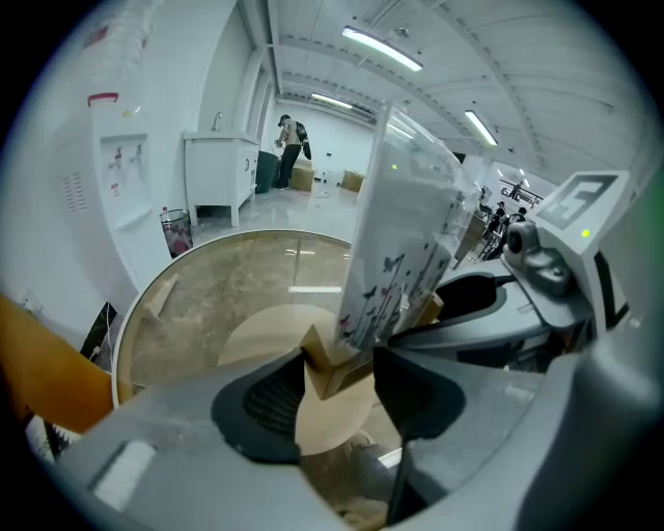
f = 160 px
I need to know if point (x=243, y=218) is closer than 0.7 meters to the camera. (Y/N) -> N
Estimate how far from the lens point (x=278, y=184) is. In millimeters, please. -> Somewhere near 2688 millimeters.
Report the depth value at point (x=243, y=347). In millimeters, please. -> It's roughly 358 millimeters from the lens.
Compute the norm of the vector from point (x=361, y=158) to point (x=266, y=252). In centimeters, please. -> It comes to 548.8 centimeters.
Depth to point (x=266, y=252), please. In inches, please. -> About 16.5 inches.
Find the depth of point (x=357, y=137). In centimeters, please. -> It's roughly 405.9 centimeters from the lens.
